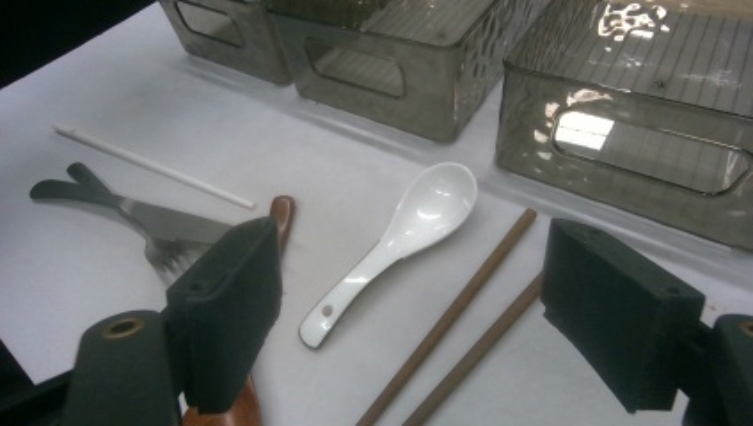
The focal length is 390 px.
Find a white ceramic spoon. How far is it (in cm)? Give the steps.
Position in the image: (437, 201)
Endpoints: (301, 339), (470, 170)
Span in pixels = sqrt((470 - 301)^2 + (339 - 170)^2) = 239 px
Actual span: about 14.0 cm
Distance = focal length * actual span / span in pixels = 390 * 14.0 / 239 = 22.8 cm
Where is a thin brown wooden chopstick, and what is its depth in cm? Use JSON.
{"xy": [498, 256], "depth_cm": 21.9}
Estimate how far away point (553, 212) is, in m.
0.235
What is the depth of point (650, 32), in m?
0.327
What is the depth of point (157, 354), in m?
0.056
